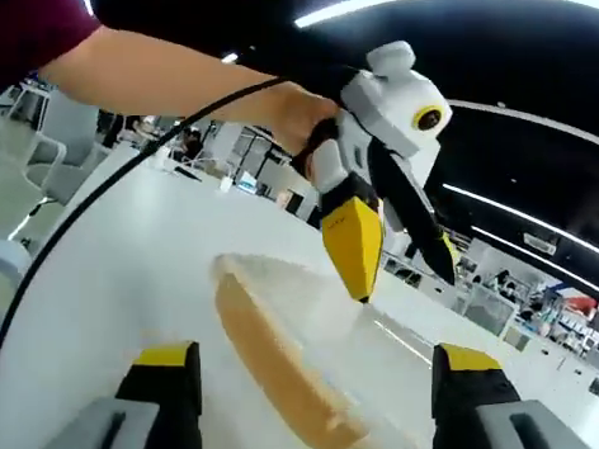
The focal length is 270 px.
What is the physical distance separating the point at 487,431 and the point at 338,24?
3537 millimetres

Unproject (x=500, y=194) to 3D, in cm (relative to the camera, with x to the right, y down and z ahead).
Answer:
(374.6, -59.2, 397.4)

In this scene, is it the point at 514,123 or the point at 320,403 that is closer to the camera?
the point at 320,403

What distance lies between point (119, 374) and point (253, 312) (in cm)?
10.2

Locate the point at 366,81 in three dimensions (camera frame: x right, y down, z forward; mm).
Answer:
(50, -112, 184)

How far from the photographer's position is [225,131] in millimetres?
5731

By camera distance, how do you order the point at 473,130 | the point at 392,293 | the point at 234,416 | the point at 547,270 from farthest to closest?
the point at 547,270 → the point at 473,130 → the point at 392,293 → the point at 234,416

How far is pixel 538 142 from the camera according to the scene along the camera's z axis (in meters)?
2.228

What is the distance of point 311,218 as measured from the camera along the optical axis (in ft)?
11.597

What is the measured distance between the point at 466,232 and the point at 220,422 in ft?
22.164

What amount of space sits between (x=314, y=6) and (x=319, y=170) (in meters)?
3.349

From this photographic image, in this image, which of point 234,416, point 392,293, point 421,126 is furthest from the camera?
point 392,293

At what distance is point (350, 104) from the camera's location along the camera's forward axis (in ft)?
0.643

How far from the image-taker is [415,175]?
3.627 meters

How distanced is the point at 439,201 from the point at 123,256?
20.386 feet

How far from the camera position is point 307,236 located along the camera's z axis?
43.22 inches

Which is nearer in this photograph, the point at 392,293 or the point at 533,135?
the point at 392,293

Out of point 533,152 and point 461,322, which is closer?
point 461,322

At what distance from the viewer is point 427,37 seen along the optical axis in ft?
6.729

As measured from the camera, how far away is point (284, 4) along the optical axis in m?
2.492

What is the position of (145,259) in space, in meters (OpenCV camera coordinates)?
(-0.184, 0.040, 0.279)

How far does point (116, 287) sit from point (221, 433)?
16.0 cm

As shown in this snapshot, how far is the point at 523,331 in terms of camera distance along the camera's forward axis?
1.633m
